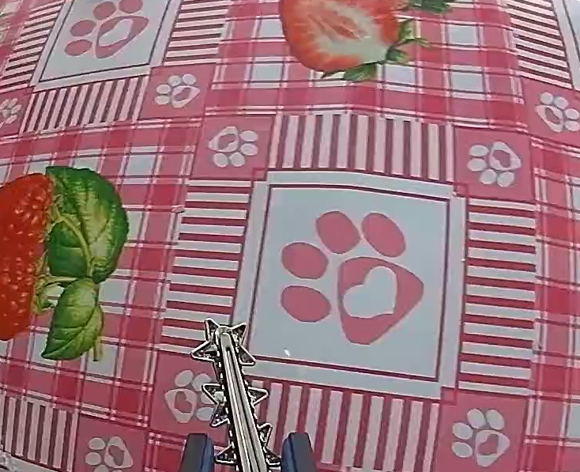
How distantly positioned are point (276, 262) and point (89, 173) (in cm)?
9.1

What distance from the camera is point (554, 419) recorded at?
0.444 feet

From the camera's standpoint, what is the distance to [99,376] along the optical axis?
0.164 m

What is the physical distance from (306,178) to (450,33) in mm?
94

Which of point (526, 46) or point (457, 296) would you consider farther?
point (526, 46)

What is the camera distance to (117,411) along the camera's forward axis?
0.159 m

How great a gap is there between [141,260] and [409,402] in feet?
0.354

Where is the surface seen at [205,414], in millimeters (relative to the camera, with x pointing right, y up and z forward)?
(-28, -60, 154)

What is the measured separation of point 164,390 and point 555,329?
0.448ft

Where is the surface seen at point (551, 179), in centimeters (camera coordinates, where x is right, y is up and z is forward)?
(9.6, 2.5, 16.2)

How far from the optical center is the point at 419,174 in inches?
6.69

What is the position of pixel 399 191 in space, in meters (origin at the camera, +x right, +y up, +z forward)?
(0.038, 0.016, 0.168)

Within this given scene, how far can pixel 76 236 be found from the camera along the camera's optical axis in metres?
0.184

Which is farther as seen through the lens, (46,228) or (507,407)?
(46,228)

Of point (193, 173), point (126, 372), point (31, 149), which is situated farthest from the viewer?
point (31, 149)

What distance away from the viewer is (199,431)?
0.152 metres

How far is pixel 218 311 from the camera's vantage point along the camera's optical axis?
0.542 feet

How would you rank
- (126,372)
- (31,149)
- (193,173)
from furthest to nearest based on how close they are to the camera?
(31,149) > (193,173) > (126,372)

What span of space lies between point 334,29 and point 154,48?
0.082 metres

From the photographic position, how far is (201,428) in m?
0.153

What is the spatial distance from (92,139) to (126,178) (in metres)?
0.029

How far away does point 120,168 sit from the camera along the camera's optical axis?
0.191 metres
